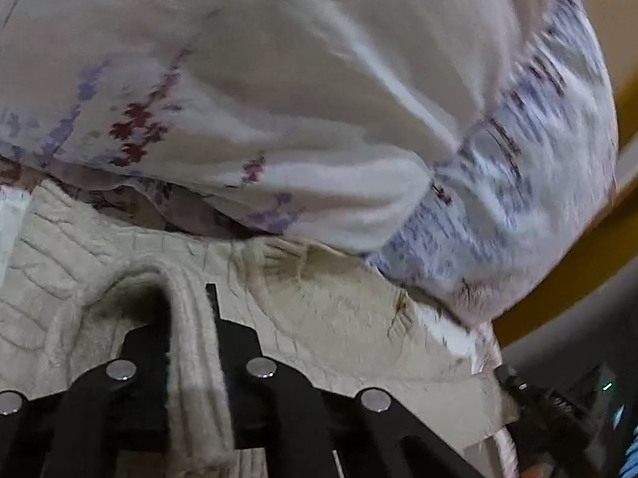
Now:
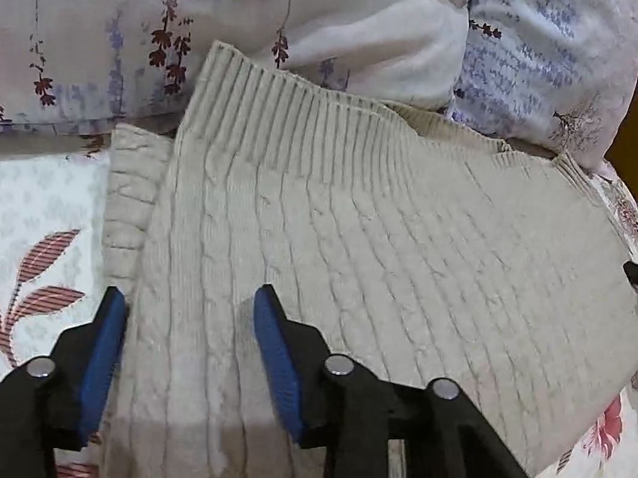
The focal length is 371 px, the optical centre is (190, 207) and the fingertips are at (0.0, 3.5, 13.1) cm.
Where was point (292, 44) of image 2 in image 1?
[267, 168]
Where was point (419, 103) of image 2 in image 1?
[350, 252]
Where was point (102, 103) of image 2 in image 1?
[36, 141]
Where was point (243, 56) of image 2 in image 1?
[211, 163]
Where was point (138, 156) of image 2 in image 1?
[55, 231]
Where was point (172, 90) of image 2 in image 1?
[119, 162]
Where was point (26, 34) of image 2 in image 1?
out of view
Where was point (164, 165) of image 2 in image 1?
[81, 250]
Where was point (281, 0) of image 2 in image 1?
[283, 122]
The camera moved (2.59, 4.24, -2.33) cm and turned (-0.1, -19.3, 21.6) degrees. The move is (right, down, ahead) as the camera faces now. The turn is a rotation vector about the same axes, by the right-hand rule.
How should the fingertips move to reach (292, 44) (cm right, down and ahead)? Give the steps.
In image 1: (267, 168)
Lens distortion: too large to triangulate
Estimated depth ≈ 17.1 cm
Right of the camera ≈ 5.2 cm
Down from the camera ≈ -8.3 cm
Offset = (right, down, depth) - fingertips = (5.2, -8.3, 17.1) - (0.0, 3.5, 13.1) = (5.2, -11.8, 4.0) cm
Between the fingers? no
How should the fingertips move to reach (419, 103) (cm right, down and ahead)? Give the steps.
In image 1: (350, 252)
Lens distortion: too large to triangulate
Estimated depth ≈ 19.9 cm
Right of the camera ≈ 14.7 cm
Down from the camera ≈ -6.7 cm
Offset = (right, down, depth) - fingertips = (14.7, -6.7, 19.9) - (0.0, 3.5, 13.1) = (14.7, -10.2, 6.8) cm
Between the fingers? no
